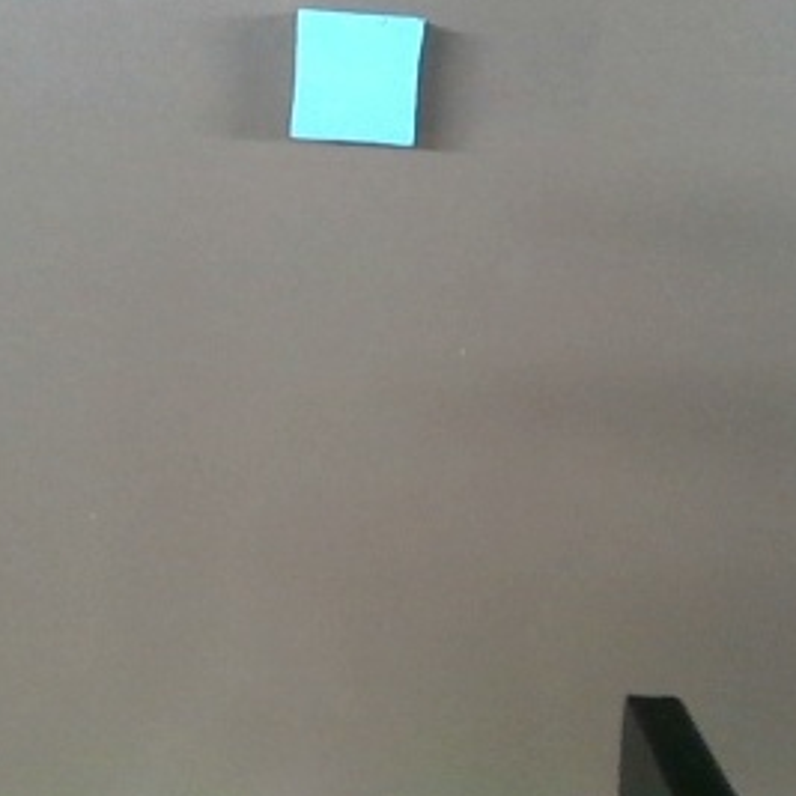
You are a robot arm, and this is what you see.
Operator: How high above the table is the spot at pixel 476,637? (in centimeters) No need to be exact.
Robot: 0 centimeters
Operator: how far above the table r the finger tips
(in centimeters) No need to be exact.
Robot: 46 centimeters
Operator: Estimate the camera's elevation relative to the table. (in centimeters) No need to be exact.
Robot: 61 centimeters
